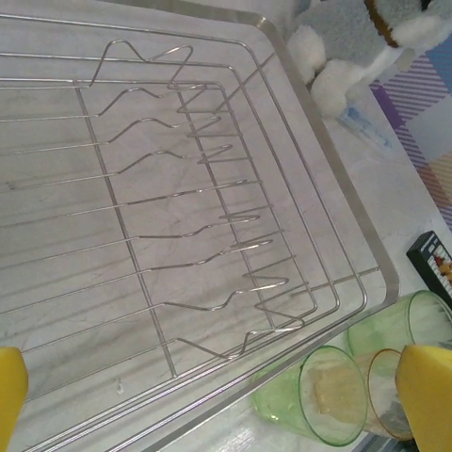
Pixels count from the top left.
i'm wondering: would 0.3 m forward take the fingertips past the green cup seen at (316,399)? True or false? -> True.
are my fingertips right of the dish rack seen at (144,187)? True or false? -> True.
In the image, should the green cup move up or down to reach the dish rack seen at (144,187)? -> Up.
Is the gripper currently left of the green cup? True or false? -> True.
